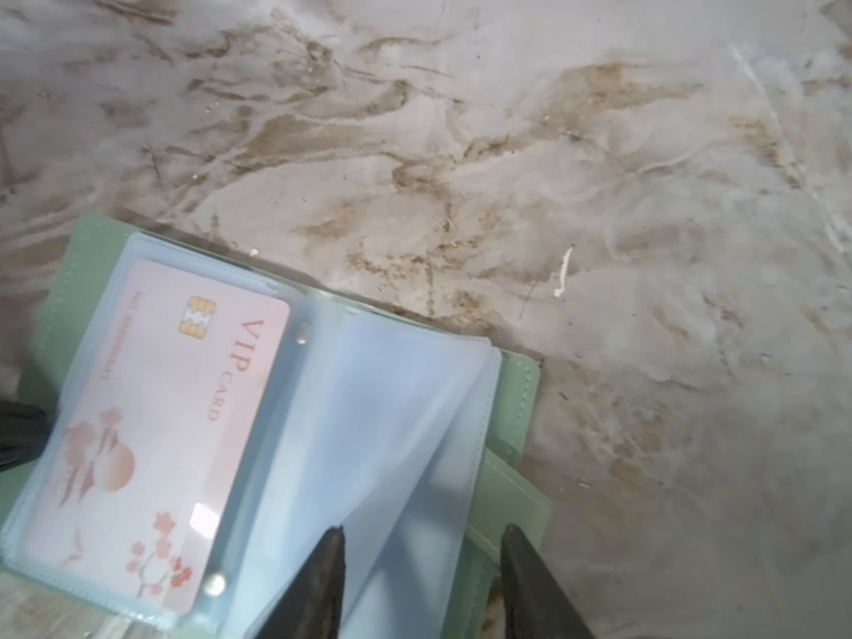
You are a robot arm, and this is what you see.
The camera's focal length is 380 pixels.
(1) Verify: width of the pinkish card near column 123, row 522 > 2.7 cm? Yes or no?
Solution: Yes
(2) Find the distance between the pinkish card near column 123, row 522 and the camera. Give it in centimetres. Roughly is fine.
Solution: Around 11 cm
